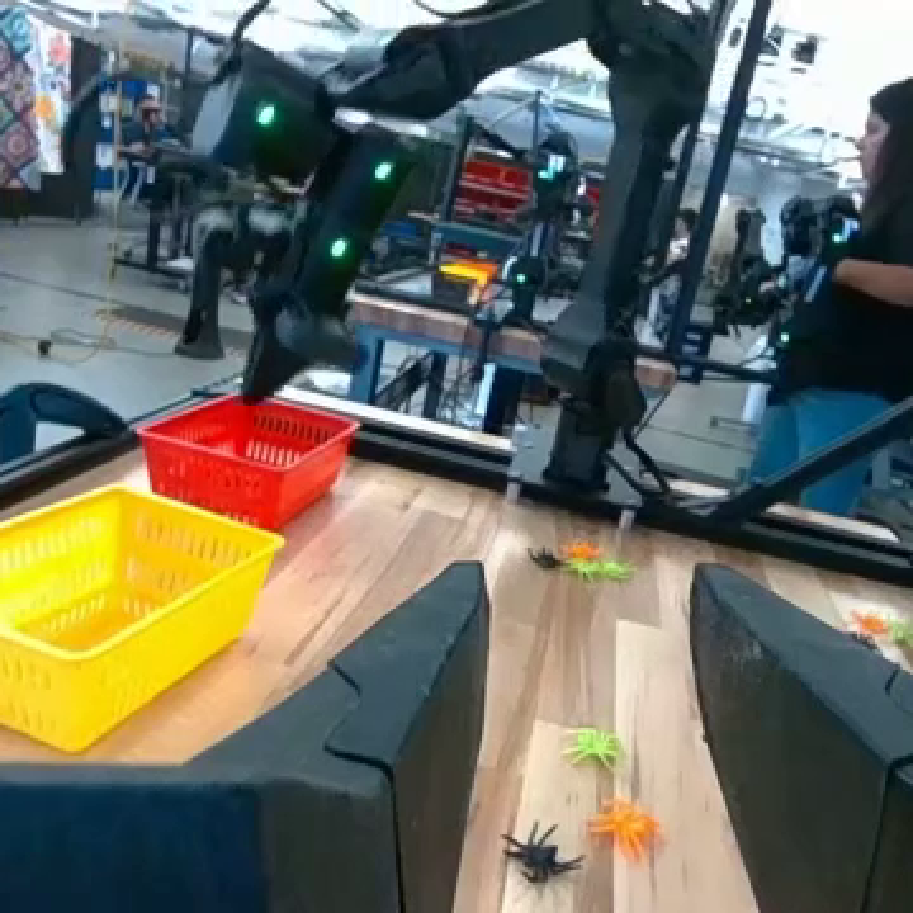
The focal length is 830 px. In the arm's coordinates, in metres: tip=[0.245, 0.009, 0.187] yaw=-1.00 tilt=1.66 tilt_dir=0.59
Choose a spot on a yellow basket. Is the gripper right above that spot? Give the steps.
Yellow basket: pixel (57, 612)
Where the gripper would land: below the image
Gap right in the image ≈ -0.221 m
Gap up in the image ≈ 0.291 m
Image right, in the arm's axes = (cos(yaw), sin(yaw)) = (cos(-1.00), sin(-1.00)) = (0.540, -0.841)
Image up, in the arm's axes = (-sin(yaw), cos(yaw)) = (0.841, 0.540)
Move = gap right × image right + gap up × image up = -0.221 × (0.540, -0.841) + 0.291 × (0.841, 0.540) = (0.125, 0.343) m
Target = tip + move = (0.245, 0.009) + (0.125, 0.343) = (0.370, 0.352) m
Distance to move = √(0.125² + 0.343²) = 0.365 m
Lined up (within 0.02 m)? 0.365 ≥ 0.02, so no
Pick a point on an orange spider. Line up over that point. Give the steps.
Orange spider: pixel (622, 822)
Where the gripper would land: below the image
Gap right in the image ≈ 0.076 m
Gap up in the image ≈ 0.219 m
Image right, in the arm's axes = (cos(yaw), sin(yaw)) = (cos(-1.00), sin(-1.00)) = (0.540, -0.841)
Image up, in the arm's axes = (-sin(yaw), cos(yaw)) = (0.841, 0.540)
Move = gap right × image right + gap up × image up = 0.076 × (0.540, -0.841) + 0.219 × (0.841, 0.540) = (0.225, 0.054) m
Target = tip + move = (0.245, 0.009) + (0.225, 0.054) = (0.470, 0.063) m
Distance to move = √(0.225² + 0.054²) = 0.231 m
Lined up before the move (within 0.02 m)? 0.231 ≥ 0.02, so no
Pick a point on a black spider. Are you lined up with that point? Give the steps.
Black spider: pixel (531, 850)
Where the gripper would land: below the image
Gap right in the image ≈ 0.034 m
Gap up in the image ≈ 0.192 m
Image right, in the arm's axes = (cos(yaw), sin(yaw)) = (cos(-1.00), sin(-1.00)) = (0.540, -0.841)
Image up, in the arm's axes = (-sin(yaw), cos(yaw)) = (0.841, 0.540)
Move = gap right × image right + gap up × image up = 0.034 × (0.540, -0.841) + 0.192 × (0.841, 0.540) = (0.180, 0.075) m
Target = tip + move = (0.245, 0.009) + (0.180, 0.075) = (0.425, 0.084) m
Distance to move = √(0.180² + 0.075²) = 0.195 m
Lined up (within 0.02 m)? 0.195 ≥ 0.02, so no
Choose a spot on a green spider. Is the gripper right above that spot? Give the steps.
Green spider: pixel (594, 746)
Where the gripper would land: below the image
Gap right in the image ≈ 0.067 m
Gap up in the image ≈ 0.272 m
Image right, in the arm's axes = (cos(yaw), sin(yaw)) = (cos(-1.00), sin(-1.00)) = (0.540, -0.841)
Image up, in the arm's axes = (-sin(yaw), cos(yaw)) = (0.841, 0.540)
Move = gap right × image right + gap up × image up = 0.067 × (0.540, -0.841) + 0.272 × (0.841, 0.540) = (0.265, 0.091) m
Target = tip + move = (0.245, 0.009) + (0.265, 0.091) = (0.510, 0.100) m
Distance to move = √(0.265² + 0.091²) = 0.280 m
Lined up (within 0.02 m)? 0.280 ≥ 0.02, so no
